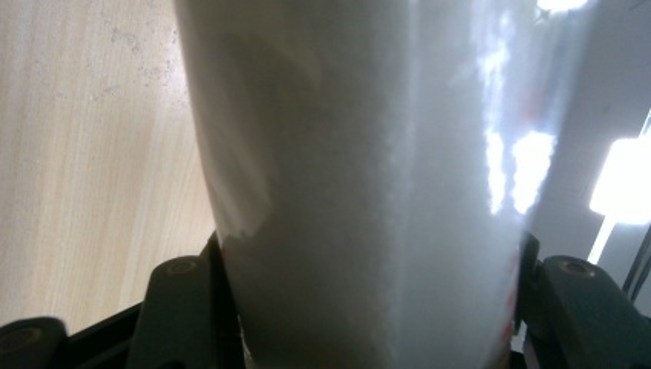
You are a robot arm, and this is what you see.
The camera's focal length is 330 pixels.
In the real scene, the spot at 604,57 and the spot at 19,86 are separated by 72 inches, point to point.
Seen from the camera, the spot at 19,86 lies at a depth of 5 inches.
From the lens, the spot at 56,74 is about 6 inches away.
The scene depth at the spot at 157,217 is 10 inches.
Weighing the spot at 72,60 against the spot at 562,202 for camera distance, the nearer is the spot at 72,60.
